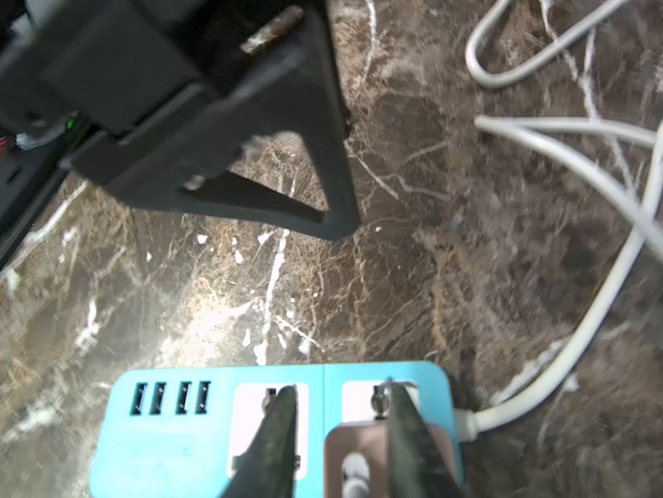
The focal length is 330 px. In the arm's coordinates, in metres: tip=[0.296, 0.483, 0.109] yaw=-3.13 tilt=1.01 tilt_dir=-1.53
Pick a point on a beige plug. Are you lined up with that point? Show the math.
Beige plug: at (359, 441)
Spot straight below the gripper: (343, 411)
Offset right in the image ≈ 0.006 m
Offset up in the image ≈ -0.009 m
Image right, in the arm's axes = (cos(yaw), sin(yaw)) = (cos(-3.13), sin(-3.13)) = (-1.000, -0.012)
Image up, in the arm's axes = (-sin(yaw), cos(yaw)) = (0.012, -1.000)
Move = offset right × image right + offset up × image up = 0.006 × (-1.000, -0.012) + (-0.009) × (0.012, -1.000) = (-0.006, 0.009) m
Target = tip + move = (0.296, 0.483) + (-0.006, 0.009) = (0.290, 0.492) m
Length of the move = √((-0.006)² + 0.009²) = 0.011 m
Lined up (within 0.02 m)? 0.011 < 0.02, so yes
